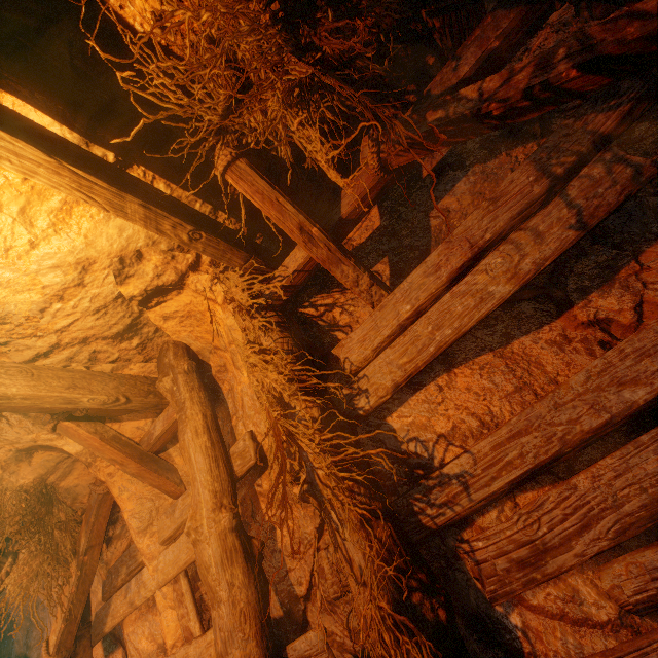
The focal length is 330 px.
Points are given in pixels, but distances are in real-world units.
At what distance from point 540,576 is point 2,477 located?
14.6 feet

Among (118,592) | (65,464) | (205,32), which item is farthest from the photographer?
(65,464)

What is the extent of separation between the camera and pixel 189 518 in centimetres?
227

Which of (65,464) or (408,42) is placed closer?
(408,42)

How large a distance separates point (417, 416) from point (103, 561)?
3.75 meters

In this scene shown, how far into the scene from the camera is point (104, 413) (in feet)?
9.98

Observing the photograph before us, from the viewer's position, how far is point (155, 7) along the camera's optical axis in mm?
1496

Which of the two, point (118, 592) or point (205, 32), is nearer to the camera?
point (205, 32)

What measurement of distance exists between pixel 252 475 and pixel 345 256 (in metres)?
1.90

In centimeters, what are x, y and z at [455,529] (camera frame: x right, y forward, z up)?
(65, 168, -103)

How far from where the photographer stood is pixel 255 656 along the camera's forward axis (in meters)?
1.83

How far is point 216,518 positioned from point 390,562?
1304 millimetres

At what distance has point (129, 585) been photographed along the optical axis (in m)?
3.10

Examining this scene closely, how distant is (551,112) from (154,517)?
4.47 meters

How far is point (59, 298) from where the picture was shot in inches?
91.9

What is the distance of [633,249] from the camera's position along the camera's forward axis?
5.62ft

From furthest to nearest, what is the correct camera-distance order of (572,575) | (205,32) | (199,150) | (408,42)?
(408,42) → (199,150) → (205,32) → (572,575)

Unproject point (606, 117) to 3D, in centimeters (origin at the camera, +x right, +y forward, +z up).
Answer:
(134, 159, 102)

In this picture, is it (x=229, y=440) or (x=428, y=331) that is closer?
(x=428, y=331)

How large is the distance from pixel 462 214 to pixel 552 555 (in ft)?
6.72

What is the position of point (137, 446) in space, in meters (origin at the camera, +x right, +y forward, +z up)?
(-1.80, 3.09, -1.11)

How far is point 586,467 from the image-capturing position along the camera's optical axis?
4.86 ft

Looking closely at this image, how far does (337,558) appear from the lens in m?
1.58
